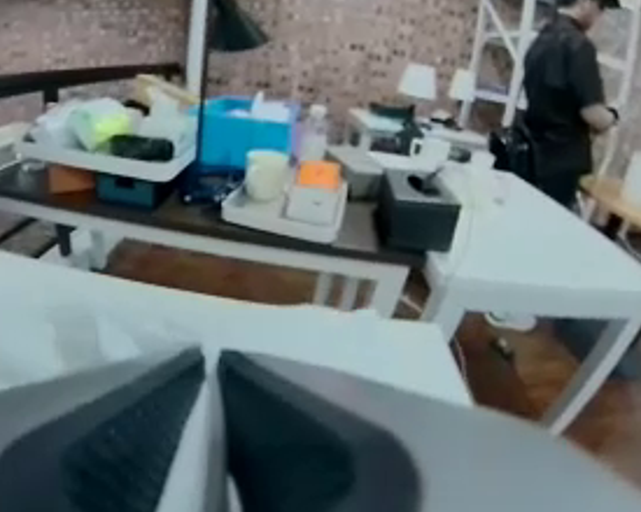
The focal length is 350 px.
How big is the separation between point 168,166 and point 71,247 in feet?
4.04

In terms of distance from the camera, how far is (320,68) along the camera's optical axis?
7.993 feet

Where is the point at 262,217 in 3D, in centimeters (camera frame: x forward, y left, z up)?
(63.8, 10.4, 6.9)

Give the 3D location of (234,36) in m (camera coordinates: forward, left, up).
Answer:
(0.616, 0.158, 0.451)

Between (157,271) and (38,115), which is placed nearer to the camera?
(157,271)

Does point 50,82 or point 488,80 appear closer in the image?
point 50,82

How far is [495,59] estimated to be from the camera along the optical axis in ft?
8.04

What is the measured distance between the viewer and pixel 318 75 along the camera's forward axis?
246.2 cm

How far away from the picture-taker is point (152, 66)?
1913 millimetres

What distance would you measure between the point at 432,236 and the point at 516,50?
2100 millimetres

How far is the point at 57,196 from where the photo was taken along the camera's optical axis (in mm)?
604

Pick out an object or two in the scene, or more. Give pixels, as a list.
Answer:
- person (558, 103)

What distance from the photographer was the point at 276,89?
8.166 ft

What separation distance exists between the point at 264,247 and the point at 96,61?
9.369 feet

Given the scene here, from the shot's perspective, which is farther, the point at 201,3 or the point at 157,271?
the point at 201,3

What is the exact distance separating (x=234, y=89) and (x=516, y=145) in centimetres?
198.5

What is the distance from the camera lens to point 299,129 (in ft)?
3.01

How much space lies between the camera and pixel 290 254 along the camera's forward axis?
66.0 cm
